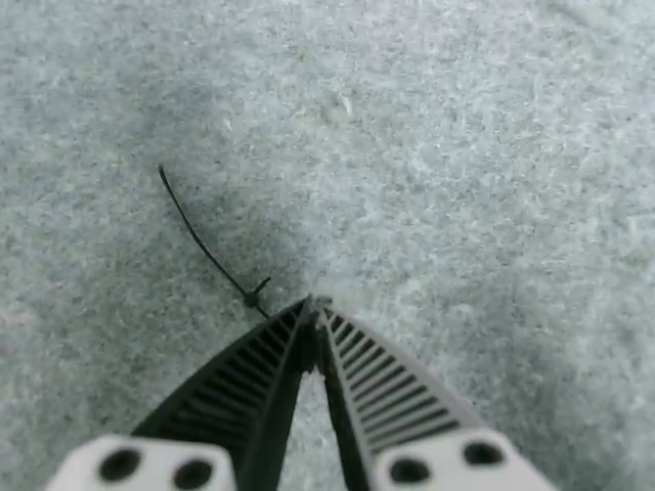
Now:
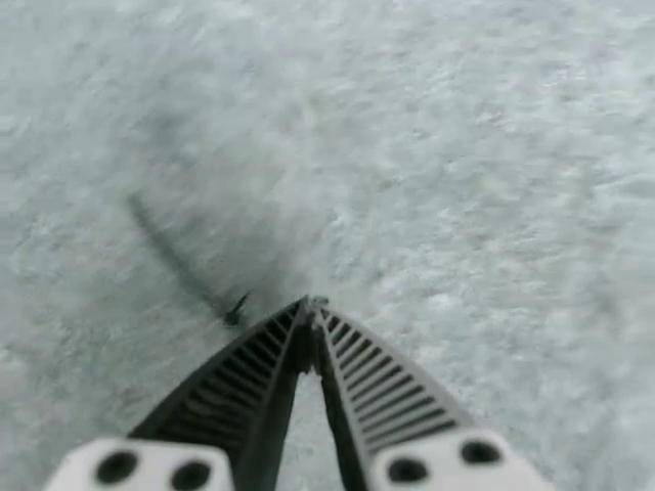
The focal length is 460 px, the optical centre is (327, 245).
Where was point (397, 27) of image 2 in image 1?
[443, 34]
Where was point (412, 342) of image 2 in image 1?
[429, 345]
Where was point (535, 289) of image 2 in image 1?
[554, 309]
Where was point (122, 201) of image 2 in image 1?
[149, 167]
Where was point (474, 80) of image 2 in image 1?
[513, 97]
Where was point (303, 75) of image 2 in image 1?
[346, 68]
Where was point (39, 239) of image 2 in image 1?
[62, 196]
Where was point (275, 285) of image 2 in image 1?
[301, 271]
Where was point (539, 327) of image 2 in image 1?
[555, 346]
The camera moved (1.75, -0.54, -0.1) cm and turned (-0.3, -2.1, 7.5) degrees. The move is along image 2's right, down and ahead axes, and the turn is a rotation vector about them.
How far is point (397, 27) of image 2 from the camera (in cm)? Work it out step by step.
Same point in image 1: (443, 34)
Lens distortion: small
With the camera's turn undone = (443, 34) rotated by (0.3, 2.1, -7.5) degrees = (432, 15)
Parallax in x = 432 − 397 = 35 px
Pixels from centre = 432 − 327 = 105 px
Depth = (focal length × move right − pixels from centre × move ahead) ÷ parallax = (460 × 1.75 − 105 × (-0.1)) ÷ 35 = (805 − (-10.5)) ÷ 35 = 815.5 ÷ 35 = 23.3 cm
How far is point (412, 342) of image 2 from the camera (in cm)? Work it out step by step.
Same point in image 1: (429, 345)
Lens distortion: small
With the camera's turn undone = (429, 345) rotated by (0.3, 2.1, -7.5) degrees = (459, 328)
Parallax in x = 459 − 412 = 47 px
Pixels from centre = 459 − 327 = 132 px
Depth = (focal length × move right − pixels from centre × move ahead) ÷ parallax = (460 × 1.75 − 132 × (-0.1)) ÷ 47 = (805 − (-13.2)) ÷ 47 = 818.2 ÷ 47 = 17.4 cm
